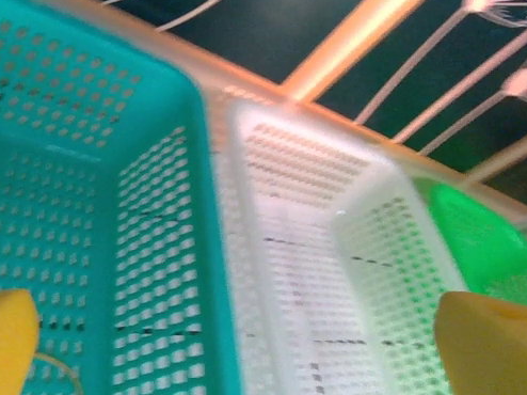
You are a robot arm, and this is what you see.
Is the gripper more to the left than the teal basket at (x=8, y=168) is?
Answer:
No.
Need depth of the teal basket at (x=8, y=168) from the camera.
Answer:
31.1 cm.
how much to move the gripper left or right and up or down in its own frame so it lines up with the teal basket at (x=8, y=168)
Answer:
Left by 16.6 cm / down by 7.3 cm.
